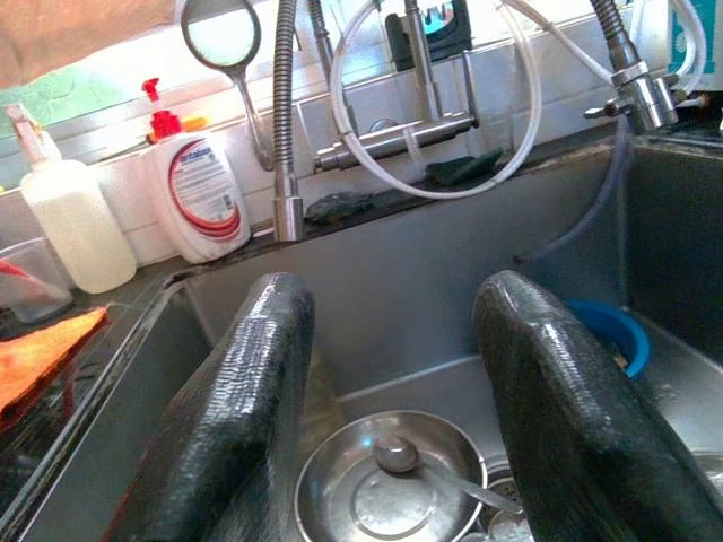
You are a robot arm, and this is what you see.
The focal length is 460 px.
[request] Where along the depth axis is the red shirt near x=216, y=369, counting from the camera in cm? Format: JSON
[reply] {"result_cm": null}
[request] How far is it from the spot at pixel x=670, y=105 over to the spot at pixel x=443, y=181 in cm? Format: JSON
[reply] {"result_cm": 21.9}
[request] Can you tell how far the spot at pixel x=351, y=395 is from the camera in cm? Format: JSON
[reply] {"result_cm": 54.9}
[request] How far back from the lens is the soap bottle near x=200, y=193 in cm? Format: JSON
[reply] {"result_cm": 46.7}
